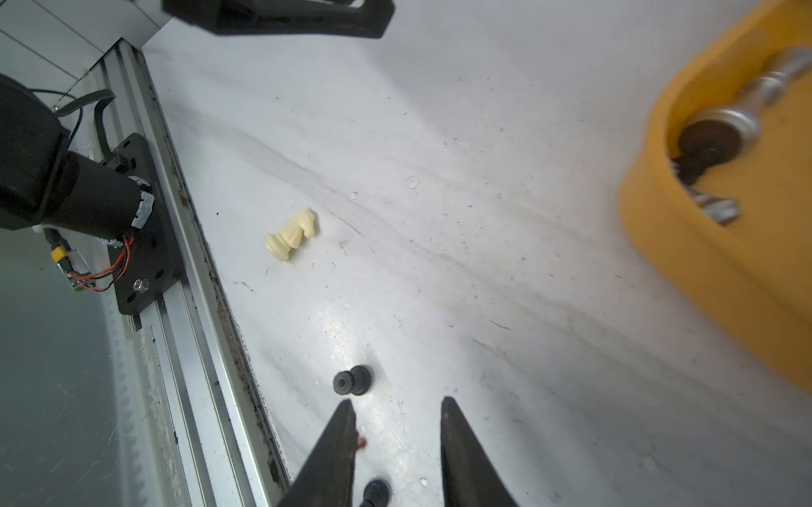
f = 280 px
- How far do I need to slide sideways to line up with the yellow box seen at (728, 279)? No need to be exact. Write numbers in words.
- Right thirteen centimetres.
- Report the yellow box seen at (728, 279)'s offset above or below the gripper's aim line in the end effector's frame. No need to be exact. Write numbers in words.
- Up three centimetres.
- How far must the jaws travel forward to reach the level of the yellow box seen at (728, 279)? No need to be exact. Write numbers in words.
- Three centimetres.
